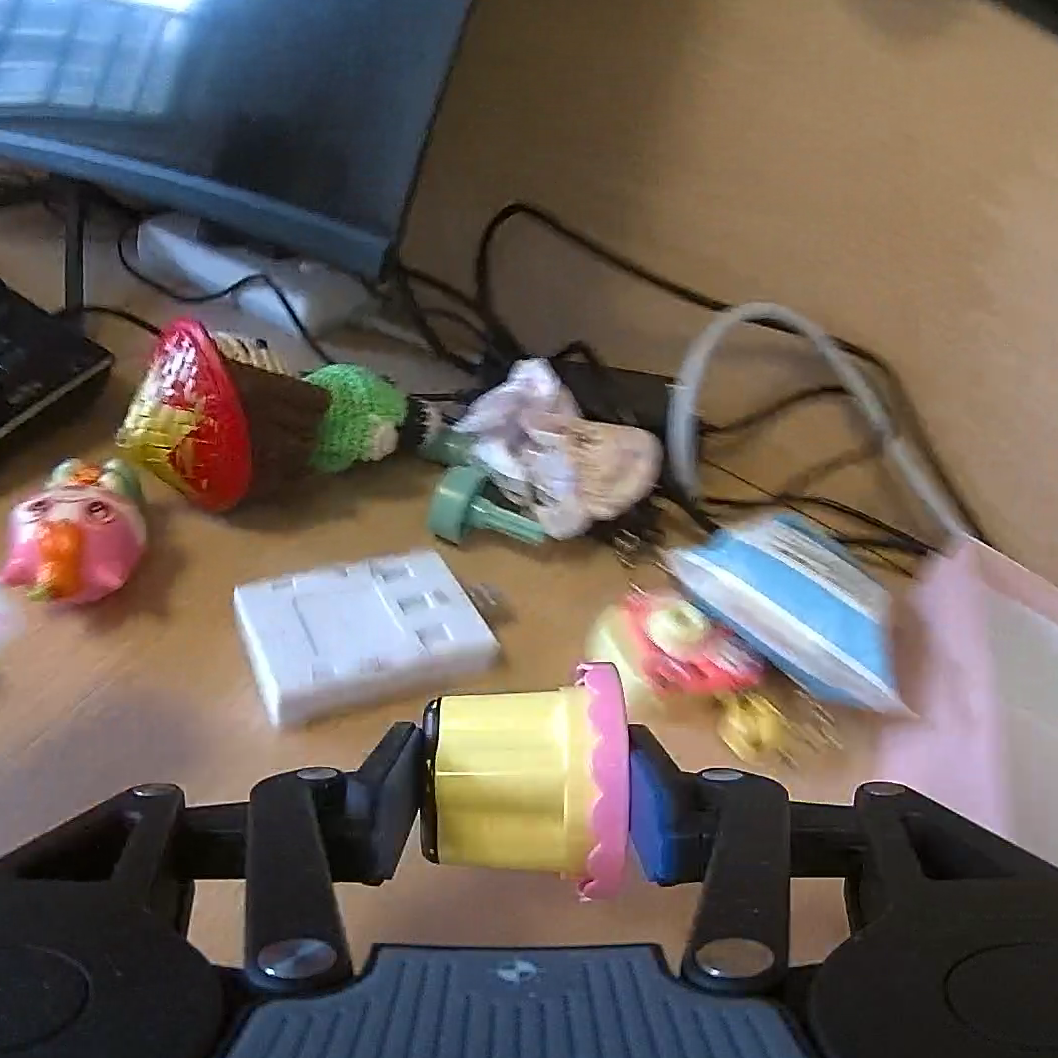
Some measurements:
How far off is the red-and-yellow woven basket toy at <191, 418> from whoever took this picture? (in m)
0.238 m

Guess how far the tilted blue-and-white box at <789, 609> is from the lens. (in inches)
9.9 in

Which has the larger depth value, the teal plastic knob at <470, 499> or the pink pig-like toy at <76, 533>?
the teal plastic knob

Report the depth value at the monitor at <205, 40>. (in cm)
27.1 cm

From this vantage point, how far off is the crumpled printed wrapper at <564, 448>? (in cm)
28.8 cm

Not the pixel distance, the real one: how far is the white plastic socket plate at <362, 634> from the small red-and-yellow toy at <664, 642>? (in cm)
10.6 cm

